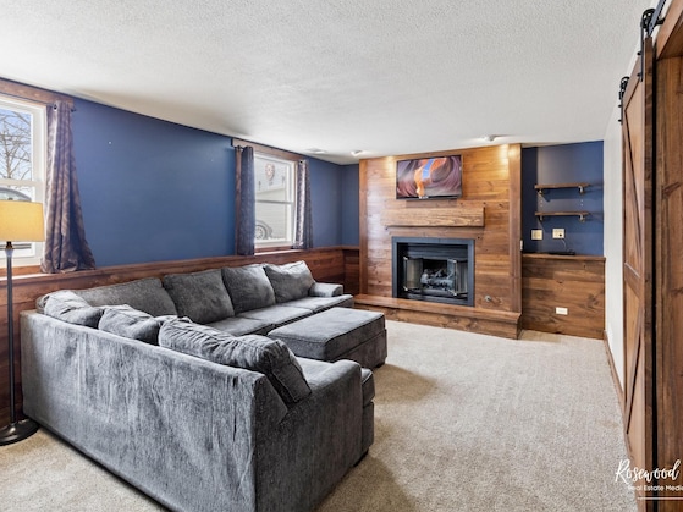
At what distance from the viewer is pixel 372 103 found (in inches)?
124

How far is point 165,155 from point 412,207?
10.3 feet

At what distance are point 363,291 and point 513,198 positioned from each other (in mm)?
2509

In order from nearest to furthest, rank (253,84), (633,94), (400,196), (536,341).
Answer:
(633,94) < (253,84) < (536,341) < (400,196)

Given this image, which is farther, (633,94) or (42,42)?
(42,42)

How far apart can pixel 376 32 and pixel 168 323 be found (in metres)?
1.85

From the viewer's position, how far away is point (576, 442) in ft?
7.31

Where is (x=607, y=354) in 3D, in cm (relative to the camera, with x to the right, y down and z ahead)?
(265, 98, 366)

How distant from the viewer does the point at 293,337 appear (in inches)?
120

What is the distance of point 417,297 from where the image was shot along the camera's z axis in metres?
5.45

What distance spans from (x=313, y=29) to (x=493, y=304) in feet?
12.8

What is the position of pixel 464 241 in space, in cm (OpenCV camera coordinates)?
(163, -19, 495)

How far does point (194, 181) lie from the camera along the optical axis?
160 inches

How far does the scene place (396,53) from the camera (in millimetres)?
2231

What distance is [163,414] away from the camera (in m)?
1.72

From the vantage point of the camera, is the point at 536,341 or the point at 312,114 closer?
the point at 312,114

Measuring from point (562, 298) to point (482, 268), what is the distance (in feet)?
3.24

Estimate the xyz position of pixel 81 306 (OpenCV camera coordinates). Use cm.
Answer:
(-164, 32, 249)

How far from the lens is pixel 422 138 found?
172 inches

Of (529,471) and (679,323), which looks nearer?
(679,323)

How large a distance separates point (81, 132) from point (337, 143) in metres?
2.57

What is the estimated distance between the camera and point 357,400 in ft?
6.65

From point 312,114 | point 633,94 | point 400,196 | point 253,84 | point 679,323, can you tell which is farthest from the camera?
point 400,196
